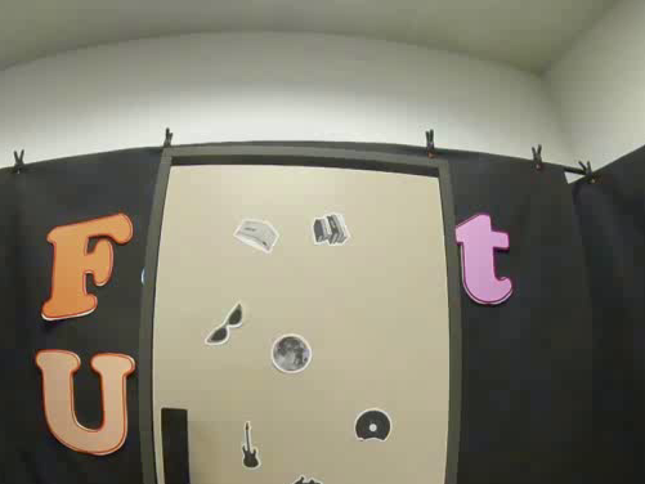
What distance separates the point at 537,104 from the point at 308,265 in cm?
165.2

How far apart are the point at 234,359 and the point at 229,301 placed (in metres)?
0.068

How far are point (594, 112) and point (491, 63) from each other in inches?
20.01

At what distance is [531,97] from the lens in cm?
159.1

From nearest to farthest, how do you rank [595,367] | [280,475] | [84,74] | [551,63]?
[280,475], [595,367], [84,74], [551,63]

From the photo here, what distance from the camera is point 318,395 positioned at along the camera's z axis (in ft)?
1.274

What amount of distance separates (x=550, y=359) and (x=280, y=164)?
0.886m

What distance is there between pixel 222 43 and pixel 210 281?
144.0 cm

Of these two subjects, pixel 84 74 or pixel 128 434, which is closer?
pixel 128 434

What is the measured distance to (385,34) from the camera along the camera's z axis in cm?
160.8

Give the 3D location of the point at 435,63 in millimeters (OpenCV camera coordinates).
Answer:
(457, -882, 1579)

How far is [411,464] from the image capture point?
36.9cm

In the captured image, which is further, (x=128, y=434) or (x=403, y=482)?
(x=128, y=434)

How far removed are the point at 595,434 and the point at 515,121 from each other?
129.0cm

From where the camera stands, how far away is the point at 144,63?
1357 millimetres

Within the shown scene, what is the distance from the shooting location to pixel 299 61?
1.460 metres

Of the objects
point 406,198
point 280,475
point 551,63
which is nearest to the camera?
point 280,475

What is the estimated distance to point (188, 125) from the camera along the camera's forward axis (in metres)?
1.251

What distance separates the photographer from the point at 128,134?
3.951ft

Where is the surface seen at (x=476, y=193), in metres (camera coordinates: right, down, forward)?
(0.414, -0.166, 1.095)

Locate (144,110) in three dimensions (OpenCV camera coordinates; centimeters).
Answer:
(-56.8, -53.2, 125.5)

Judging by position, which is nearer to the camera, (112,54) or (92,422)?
(92,422)

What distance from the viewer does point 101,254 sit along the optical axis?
3.216ft
